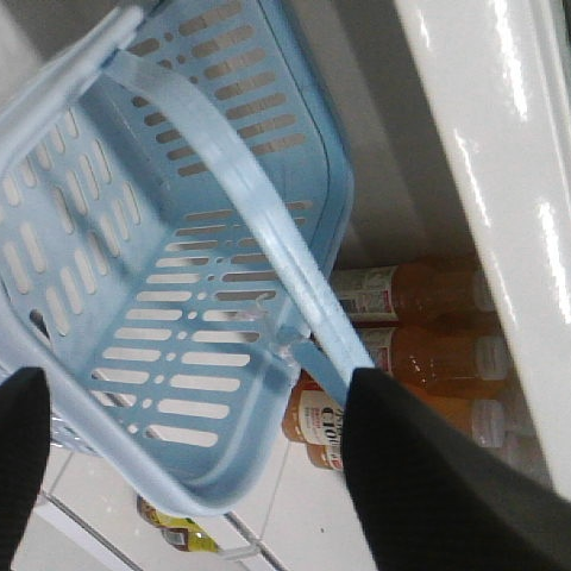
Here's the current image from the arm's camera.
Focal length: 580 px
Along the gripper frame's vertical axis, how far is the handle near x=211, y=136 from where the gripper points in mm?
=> Jog 41 millimetres up.
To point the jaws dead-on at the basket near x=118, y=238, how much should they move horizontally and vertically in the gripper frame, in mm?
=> Move the gripper 60 millimetres left and 80 millimetres down.
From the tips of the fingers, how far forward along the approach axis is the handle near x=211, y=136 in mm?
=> Still 84 millimetres.
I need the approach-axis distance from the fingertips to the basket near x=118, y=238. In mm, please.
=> 332 millimetres more.
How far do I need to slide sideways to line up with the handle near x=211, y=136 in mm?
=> It's 4 millimetres right.
